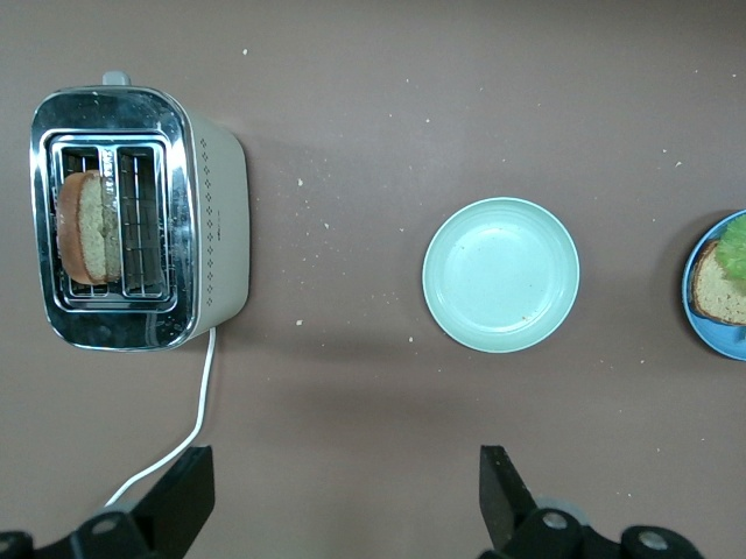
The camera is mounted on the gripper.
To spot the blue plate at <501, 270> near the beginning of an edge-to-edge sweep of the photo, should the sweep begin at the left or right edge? Right.
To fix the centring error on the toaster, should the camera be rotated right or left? Left.
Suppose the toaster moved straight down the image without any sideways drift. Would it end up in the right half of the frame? No.
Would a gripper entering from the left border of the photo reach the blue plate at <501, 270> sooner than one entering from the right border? No.
